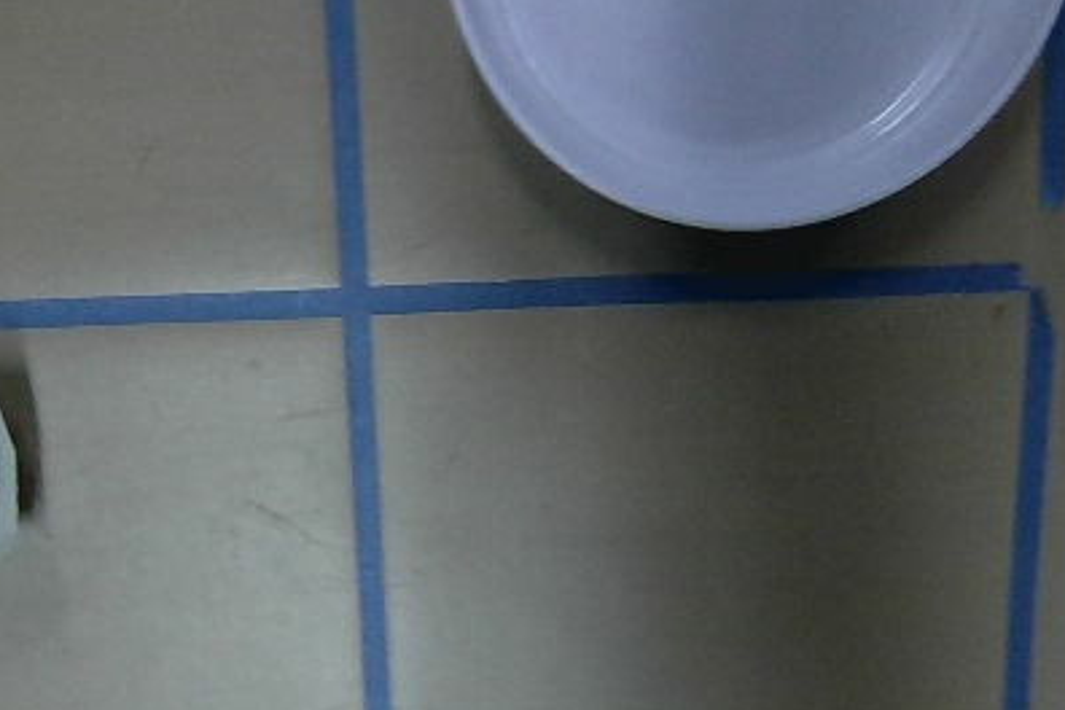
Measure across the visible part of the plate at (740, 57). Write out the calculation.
True size ~ 17.7 cm
Edge pixels: (474, 56), (1034, 56)
Apparent size = 1034 - 474 = 560 px
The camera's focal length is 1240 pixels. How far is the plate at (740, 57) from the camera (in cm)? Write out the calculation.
Distance from the camera = focal length * true size / apparent size = 1240 * 17.7 / 560 = 39.2 cm
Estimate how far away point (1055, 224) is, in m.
0.43
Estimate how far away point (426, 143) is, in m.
0.43
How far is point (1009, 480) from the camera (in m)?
0.45
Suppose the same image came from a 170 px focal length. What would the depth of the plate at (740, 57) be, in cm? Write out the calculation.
Distance from the camera = focal length * true size / apparent size = 170 * 17.7 / 560 = 5.4 cm
